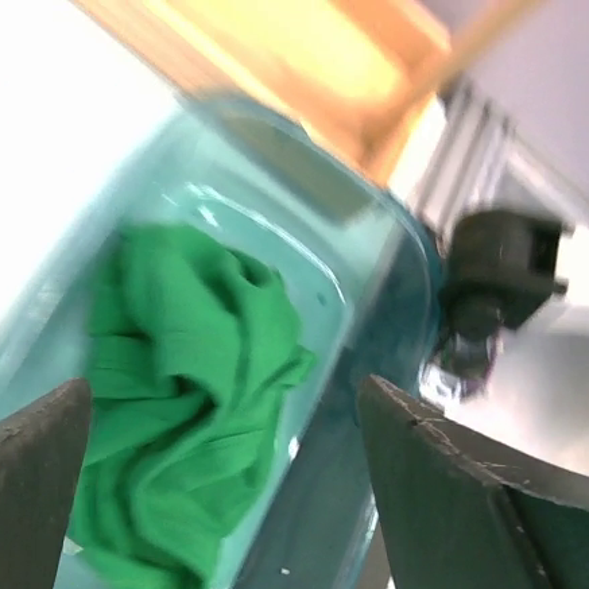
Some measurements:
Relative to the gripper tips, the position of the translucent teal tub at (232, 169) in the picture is higher.
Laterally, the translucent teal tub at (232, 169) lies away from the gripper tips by 5 mm right.
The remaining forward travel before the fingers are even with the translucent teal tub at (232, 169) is 298 mm.
